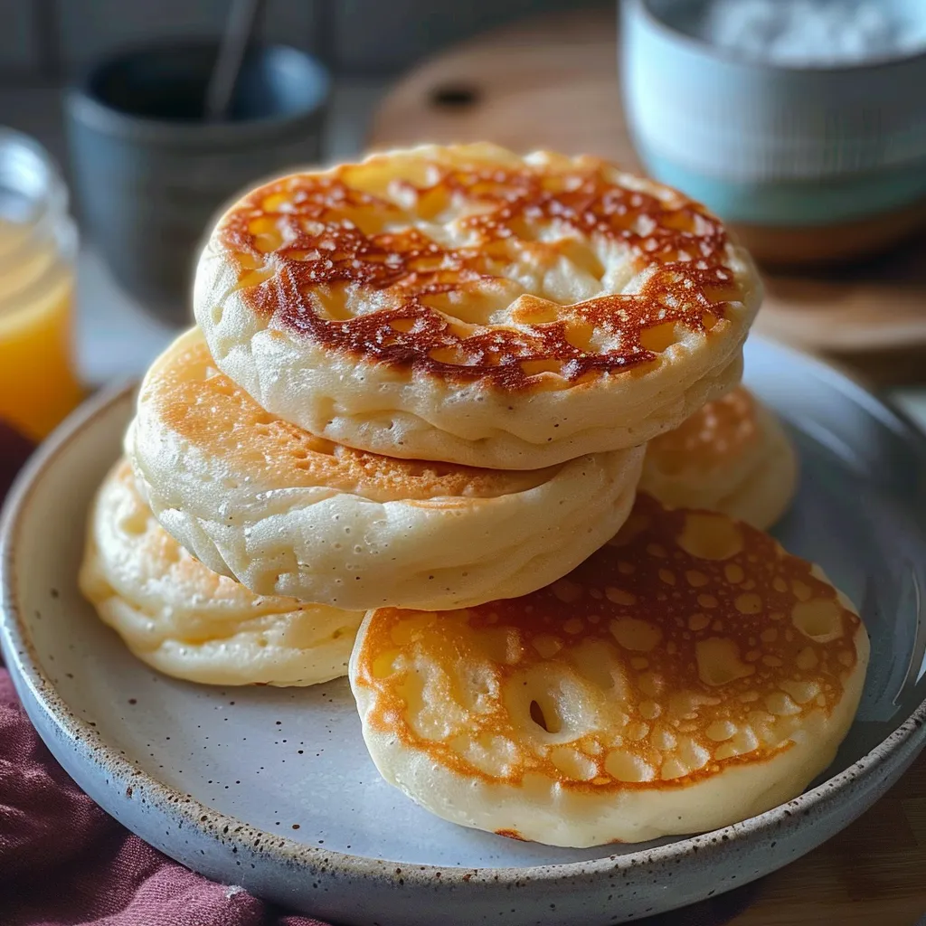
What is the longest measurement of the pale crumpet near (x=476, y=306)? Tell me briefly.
I make the pale crumpet near (x=476, y=306) about 9.7 cm.

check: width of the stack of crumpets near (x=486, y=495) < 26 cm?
Yes.

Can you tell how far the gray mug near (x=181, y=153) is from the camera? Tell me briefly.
About 52.2 cm from the camera.

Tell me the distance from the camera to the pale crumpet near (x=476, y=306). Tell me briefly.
33.5 cm.

